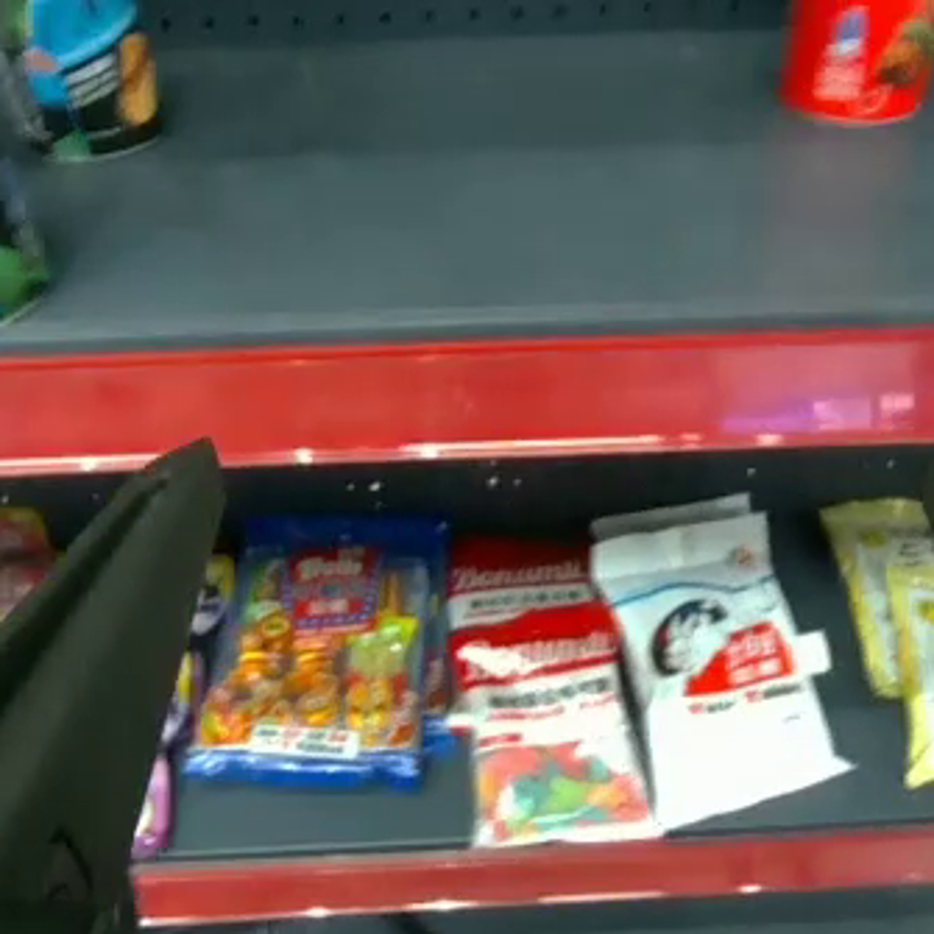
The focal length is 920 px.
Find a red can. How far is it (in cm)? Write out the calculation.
Location: (862, 46)
Endpoints: (787, 62), (932, 62)
Apparent span = 932 - 787 = 145 px
Actual span ≈ 6.3 cm
Depth = focal length · actual span / apparent span = 920 · 6.3 / 145 = 40.0 cm
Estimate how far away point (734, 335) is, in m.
0.308
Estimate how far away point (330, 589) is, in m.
0.699
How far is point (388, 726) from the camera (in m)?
0.629
